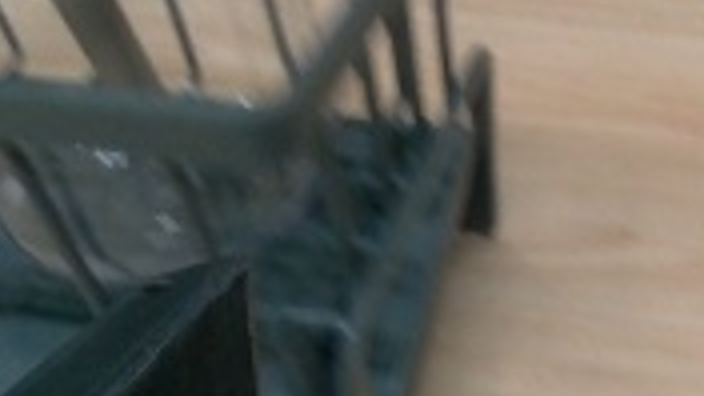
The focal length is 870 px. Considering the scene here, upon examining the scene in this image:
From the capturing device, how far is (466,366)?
0.21 m

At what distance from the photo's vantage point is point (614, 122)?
0.883 ft

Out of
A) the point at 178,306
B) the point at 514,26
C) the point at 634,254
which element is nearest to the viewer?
the point at 178,306

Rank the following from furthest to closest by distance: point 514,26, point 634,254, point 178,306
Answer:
point 514,26 > point 634,254 > point 178,306

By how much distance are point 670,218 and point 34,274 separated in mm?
163

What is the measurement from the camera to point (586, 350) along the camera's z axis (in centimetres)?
20.3

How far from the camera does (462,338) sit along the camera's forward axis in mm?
213

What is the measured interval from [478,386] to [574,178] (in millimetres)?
81

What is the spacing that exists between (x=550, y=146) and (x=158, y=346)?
20.5 centimetres

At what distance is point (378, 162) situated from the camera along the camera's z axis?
0.20 metres

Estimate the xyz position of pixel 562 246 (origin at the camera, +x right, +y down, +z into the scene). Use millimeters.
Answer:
(57, 13, 231)

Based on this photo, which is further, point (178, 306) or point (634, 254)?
point (634, 254)

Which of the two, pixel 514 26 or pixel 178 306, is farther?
pixel 514 26

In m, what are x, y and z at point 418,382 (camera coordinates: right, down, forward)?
(0.016, 0.044, 0.206)

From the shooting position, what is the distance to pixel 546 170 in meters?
0.26

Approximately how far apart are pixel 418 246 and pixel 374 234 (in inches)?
0.51

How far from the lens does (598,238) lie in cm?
23.1

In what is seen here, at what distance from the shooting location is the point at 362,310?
156 mm

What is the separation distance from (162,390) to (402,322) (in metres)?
0.11

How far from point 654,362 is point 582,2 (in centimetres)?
17.6

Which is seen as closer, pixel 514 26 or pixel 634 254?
pixel 634 254

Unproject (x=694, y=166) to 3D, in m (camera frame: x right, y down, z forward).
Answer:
(0.102, -0.010, 0.247)

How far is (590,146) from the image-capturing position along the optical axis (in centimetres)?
26.2
